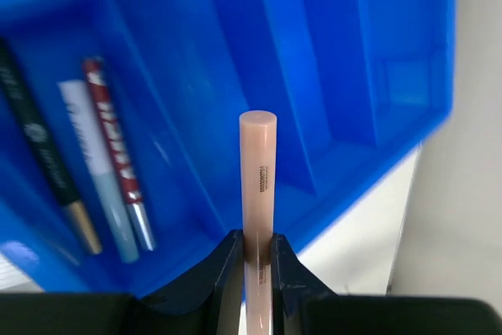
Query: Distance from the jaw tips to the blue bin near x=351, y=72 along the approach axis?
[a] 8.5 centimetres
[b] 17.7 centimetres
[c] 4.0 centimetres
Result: b
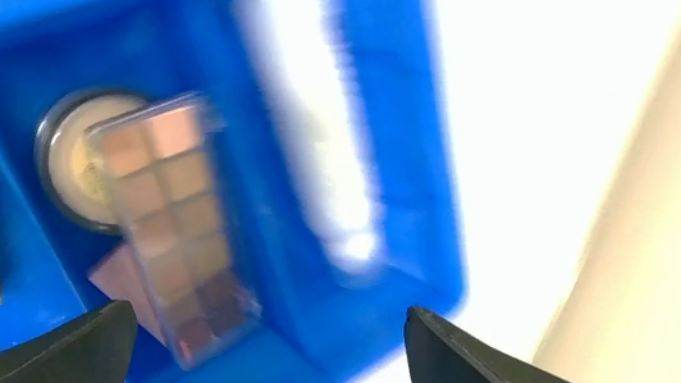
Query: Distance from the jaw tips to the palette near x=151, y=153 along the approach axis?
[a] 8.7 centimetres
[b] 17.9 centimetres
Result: a
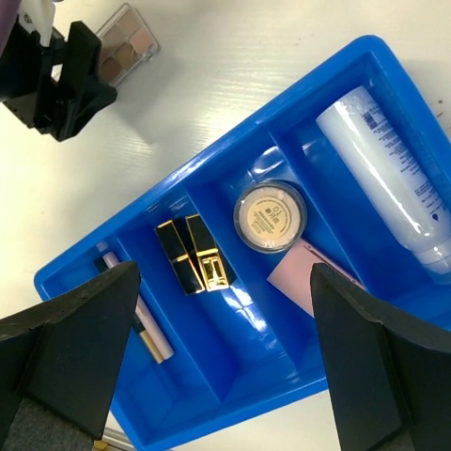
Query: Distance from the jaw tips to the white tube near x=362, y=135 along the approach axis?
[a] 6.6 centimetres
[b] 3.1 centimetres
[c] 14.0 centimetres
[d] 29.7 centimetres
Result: c
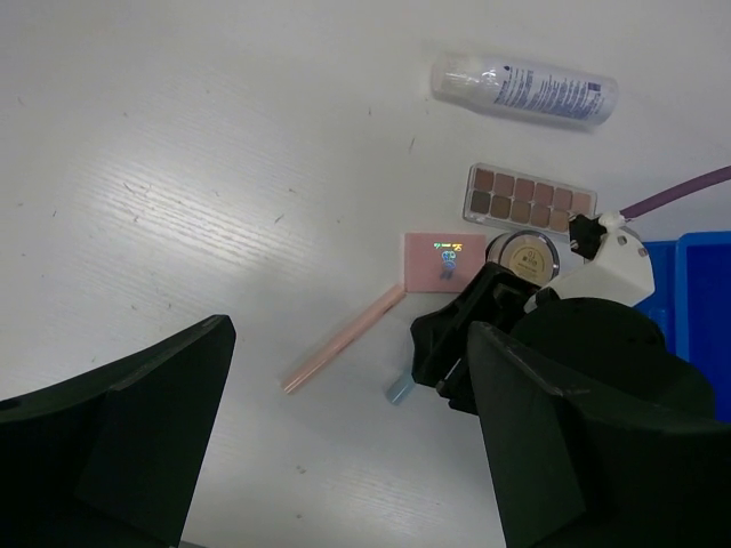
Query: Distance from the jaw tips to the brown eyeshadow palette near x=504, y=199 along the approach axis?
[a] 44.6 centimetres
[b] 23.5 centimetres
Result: b
